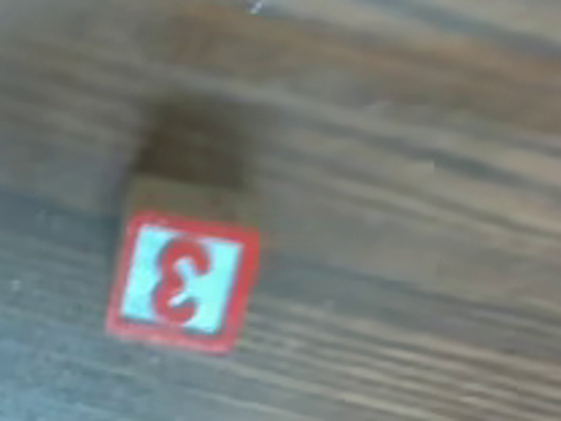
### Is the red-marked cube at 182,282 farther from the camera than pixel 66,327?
No.

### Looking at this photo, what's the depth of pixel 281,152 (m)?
Roughly 0.219 meters from the viewpoint.

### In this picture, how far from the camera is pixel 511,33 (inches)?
It's roughly 8.6 inches from the lens.

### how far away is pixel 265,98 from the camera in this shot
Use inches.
Around 8.4 inches.

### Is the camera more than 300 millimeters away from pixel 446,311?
No.

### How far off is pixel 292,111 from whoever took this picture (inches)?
Roughly 8.5 inches from the viewpoint.

